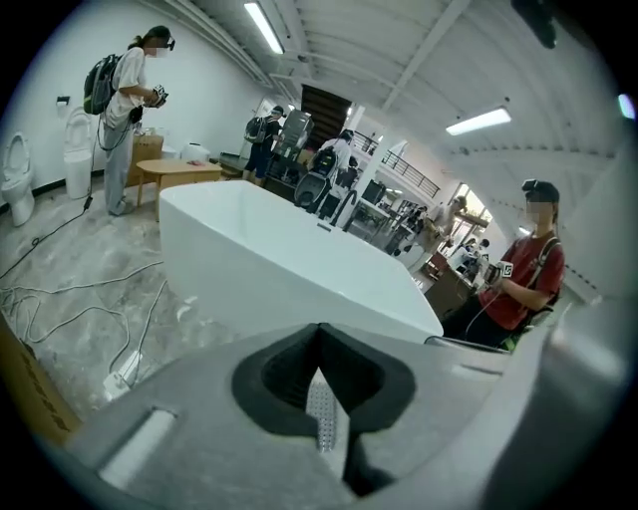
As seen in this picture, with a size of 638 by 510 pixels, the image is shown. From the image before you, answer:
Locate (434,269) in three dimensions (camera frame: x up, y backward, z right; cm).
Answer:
(-49.6, -394.6, 353.1)

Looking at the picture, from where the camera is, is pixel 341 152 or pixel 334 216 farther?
pixel 334 216

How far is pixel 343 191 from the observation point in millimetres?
2983

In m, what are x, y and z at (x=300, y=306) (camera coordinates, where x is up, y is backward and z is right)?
(-0.208, -0.568, -0.071)

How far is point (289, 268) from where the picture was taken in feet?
1.66

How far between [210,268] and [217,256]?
8.5cm

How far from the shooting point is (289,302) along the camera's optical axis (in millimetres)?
567

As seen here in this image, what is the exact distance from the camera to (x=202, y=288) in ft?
1.96

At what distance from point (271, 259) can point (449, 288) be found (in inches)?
73.84

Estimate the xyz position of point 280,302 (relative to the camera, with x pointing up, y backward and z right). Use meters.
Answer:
(-0.195, -0.573, -0.151)

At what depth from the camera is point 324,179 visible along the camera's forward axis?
1750 mm

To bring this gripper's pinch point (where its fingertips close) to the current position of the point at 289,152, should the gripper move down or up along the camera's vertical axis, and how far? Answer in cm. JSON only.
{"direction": "up", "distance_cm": 224.3}

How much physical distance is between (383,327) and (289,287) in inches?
17.19

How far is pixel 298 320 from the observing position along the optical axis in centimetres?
60.3

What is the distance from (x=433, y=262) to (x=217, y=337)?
5.15m

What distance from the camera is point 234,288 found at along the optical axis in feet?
1.88

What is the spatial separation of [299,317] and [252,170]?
3.22 m

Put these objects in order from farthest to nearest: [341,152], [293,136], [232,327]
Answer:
[293,136] → [341,152] → [232,327]

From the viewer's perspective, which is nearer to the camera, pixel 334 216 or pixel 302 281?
pixel 302 281

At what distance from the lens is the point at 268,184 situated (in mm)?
3048

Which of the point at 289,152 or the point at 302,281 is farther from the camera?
the point at 289,152

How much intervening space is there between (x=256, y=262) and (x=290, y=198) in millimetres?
2935

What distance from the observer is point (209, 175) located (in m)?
1.46

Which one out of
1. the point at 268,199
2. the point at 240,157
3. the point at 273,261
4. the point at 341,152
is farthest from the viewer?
the point at 240,157

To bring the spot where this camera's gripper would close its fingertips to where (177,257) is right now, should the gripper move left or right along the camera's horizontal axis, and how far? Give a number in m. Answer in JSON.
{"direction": "left", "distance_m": 0.666}

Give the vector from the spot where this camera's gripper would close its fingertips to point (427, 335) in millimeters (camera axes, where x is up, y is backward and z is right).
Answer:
(-356, -491, 532)

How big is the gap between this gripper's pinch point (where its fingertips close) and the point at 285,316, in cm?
55.7
